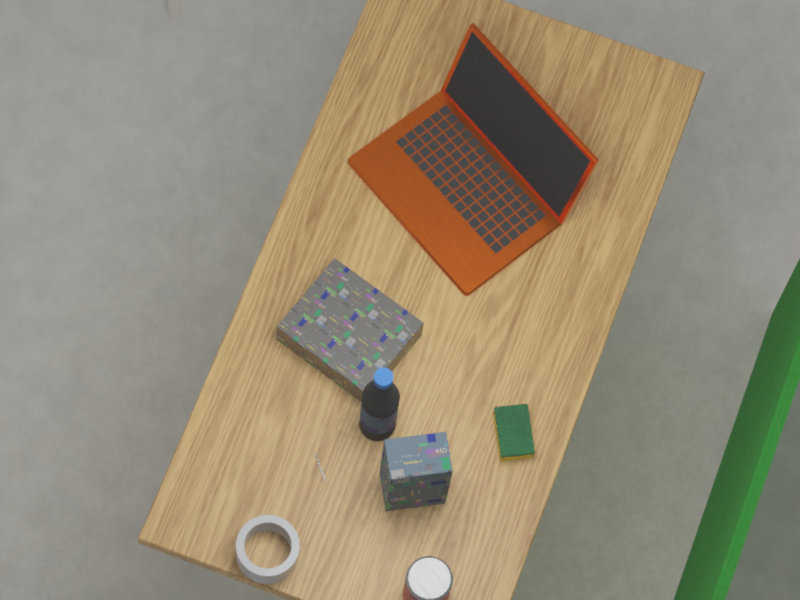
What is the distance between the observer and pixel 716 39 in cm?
575.1

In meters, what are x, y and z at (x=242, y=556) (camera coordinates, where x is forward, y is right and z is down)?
(4.291, -0.249, 0.406)

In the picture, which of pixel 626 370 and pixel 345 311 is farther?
pixel 626 370

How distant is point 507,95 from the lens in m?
4.50

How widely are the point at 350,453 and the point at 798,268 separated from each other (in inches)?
45.75

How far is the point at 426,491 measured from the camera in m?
4.31

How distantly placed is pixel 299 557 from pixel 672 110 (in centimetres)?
102.4

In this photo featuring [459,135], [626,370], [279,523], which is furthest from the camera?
[626,370]

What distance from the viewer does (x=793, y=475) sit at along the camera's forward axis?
5.41 metres

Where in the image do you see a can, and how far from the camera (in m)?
[428,580], 4.228 m

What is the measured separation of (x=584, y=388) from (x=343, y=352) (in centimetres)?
40.6

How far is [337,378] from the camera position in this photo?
14.526ft

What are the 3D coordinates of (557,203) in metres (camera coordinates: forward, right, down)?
(4.545, 0.264, -0.162)

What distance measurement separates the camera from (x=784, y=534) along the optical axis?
17.584 feet

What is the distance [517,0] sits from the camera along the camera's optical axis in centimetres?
576.0

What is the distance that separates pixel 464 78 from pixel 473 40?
95 millimetres

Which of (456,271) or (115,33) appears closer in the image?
(456,271)

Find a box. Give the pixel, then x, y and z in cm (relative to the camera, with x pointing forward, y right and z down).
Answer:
[415,471], at (422.6, 2.4, 26.8)

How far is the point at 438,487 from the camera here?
14.105ft
